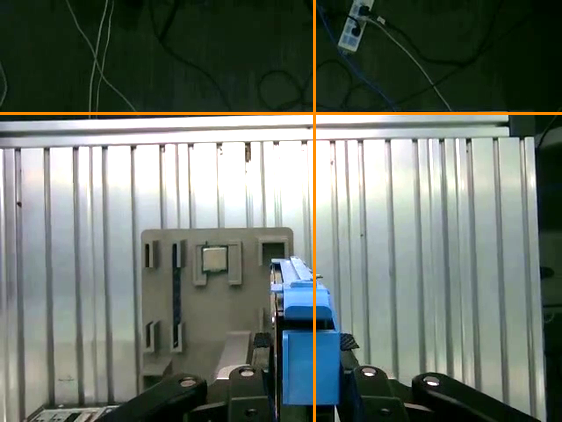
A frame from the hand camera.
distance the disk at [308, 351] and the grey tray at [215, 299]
37.3 cm

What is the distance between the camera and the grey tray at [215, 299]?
47.6 cm

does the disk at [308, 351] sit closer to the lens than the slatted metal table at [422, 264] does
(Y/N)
Y

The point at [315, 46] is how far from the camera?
133.0 cm

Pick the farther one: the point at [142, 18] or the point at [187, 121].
the point at [142, 18]

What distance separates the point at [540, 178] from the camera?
133.5 cm

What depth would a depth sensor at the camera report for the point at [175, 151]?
49.0 cm

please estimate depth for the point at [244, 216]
48.9 cm

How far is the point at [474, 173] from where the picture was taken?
50.3 cm

